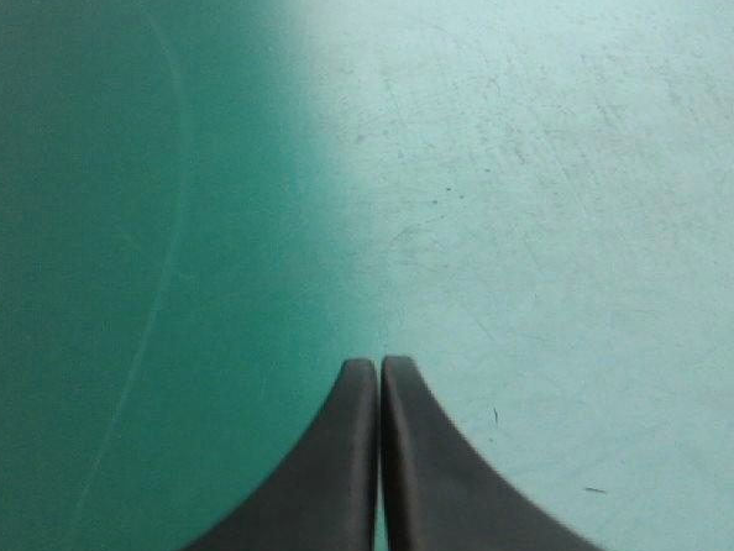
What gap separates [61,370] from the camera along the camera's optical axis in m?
0.322

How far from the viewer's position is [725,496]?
0.274m

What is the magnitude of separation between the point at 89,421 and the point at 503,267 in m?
0.228

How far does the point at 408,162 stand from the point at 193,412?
0.200 m

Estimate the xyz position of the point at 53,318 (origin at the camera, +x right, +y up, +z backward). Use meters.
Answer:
(-0.170, -0.023, -0.339)

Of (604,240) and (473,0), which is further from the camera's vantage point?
(473,0)

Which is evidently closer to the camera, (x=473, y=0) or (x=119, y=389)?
(x=119, y=389)

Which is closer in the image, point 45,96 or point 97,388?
point 97,388

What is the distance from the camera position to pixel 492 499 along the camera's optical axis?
7.2 centimetres

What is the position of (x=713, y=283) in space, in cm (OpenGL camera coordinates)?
(18.8, -0.4, -33.4)

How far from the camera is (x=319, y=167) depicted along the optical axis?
1.296ft

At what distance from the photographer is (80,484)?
11.36 inches

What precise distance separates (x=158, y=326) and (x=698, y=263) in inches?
11.75

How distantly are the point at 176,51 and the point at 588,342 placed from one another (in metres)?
0.369

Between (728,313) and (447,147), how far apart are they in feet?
0.616

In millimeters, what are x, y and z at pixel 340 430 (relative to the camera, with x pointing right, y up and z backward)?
(-4, -22, -89)

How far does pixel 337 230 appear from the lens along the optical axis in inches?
14.36

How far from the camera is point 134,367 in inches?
12.60

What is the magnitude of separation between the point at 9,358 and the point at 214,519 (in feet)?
0.472

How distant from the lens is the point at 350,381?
10.5 centimetres

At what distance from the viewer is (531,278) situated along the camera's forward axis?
34.0 cm
